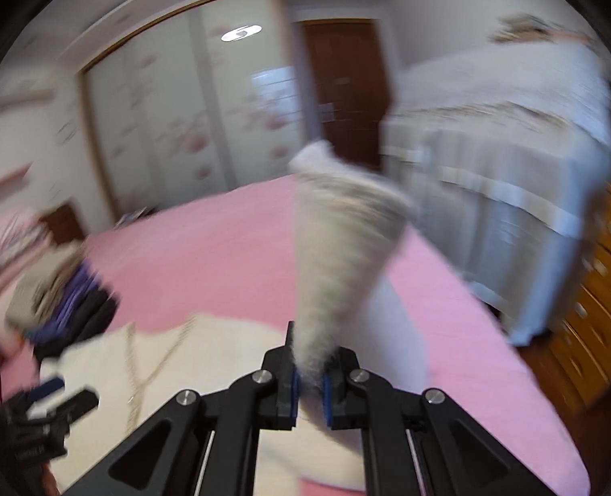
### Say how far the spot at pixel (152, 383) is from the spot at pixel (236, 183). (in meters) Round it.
approximately 2.01 m

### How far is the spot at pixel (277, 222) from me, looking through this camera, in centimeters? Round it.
approximately 79 cm

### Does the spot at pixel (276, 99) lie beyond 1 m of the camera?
yes

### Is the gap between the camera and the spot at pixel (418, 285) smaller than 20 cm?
no

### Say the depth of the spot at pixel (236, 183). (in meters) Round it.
approximately 2.11 m

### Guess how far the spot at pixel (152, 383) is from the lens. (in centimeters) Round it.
approximately 30 cm

